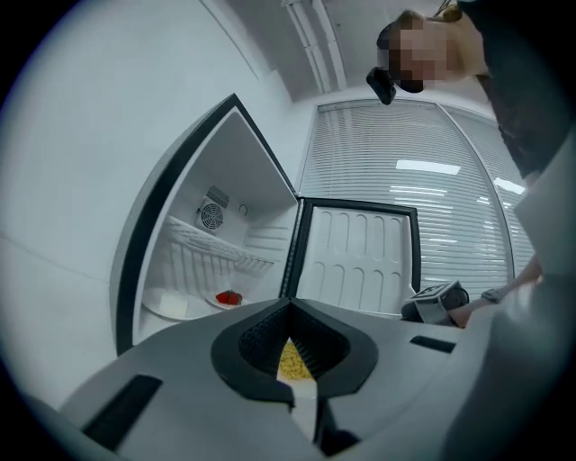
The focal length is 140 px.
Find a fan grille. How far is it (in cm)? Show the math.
Pixel: (212, 216)
Edges: (211, 203), (211, 229)
Span in pixels = 229 - 203 = 26 px
Real span ≈ 8.1 cm
Depth = focal length * real span / span in pixels = 140 * 8.1 / 26 = 43.6 cm
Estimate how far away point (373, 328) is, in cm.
5.5
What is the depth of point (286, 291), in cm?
41.4
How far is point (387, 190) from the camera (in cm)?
51.0
